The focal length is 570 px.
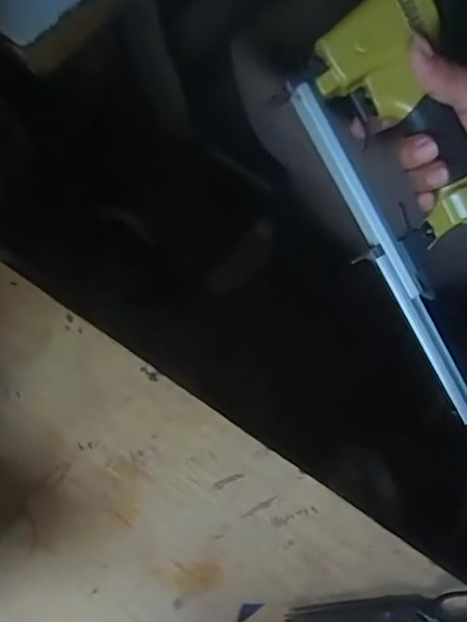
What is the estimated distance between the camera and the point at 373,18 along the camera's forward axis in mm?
445

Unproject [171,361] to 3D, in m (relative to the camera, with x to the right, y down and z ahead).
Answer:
(-0.163, 0.153, 1.593)

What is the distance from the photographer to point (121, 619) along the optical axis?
0.500m

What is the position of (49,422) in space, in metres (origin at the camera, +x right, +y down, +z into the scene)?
(-0.192, 0.123, 0.618)

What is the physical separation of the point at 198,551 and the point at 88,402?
0.201 meters

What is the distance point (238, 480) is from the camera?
1.788 ft

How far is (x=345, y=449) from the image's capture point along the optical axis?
131.8 cm

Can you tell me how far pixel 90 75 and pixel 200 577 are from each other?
0.962m

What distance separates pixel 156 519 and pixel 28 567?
0.432ft

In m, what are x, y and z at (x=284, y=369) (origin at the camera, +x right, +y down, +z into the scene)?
(0.148, 0.175, 1.615)

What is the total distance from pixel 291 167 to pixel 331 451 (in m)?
0.653

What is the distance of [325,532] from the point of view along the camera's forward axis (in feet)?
1.658

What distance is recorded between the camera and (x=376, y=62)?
17.63 inches

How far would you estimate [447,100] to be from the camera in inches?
17.18

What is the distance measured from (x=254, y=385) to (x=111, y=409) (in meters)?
1.034

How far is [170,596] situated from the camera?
0.502 m

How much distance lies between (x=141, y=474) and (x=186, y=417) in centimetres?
7.3

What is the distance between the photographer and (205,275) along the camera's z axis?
5.226 ft
